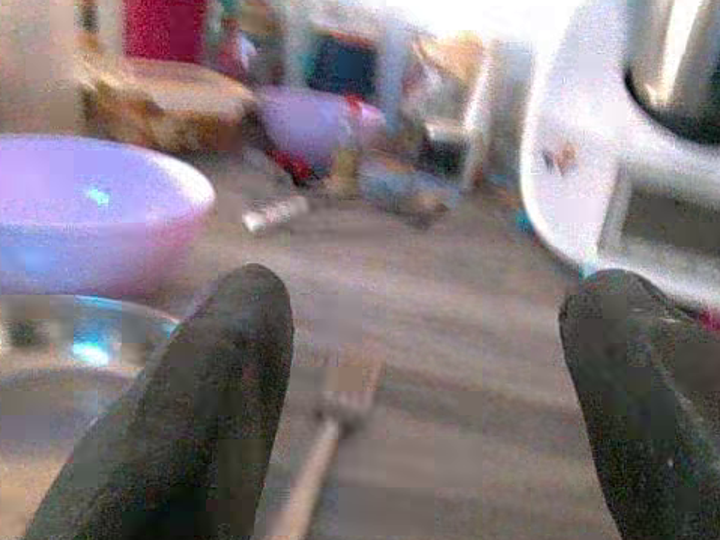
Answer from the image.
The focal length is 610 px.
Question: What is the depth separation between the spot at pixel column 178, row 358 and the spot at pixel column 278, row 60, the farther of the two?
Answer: roughly 68.1 cm

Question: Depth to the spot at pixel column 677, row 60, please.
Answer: roughly 49.1 cm

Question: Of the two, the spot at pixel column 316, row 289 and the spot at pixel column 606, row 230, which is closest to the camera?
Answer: the spot at pixel column 316, row 289

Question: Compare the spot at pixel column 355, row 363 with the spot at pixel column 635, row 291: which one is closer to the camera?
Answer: the spot at pixel column 635, row 291

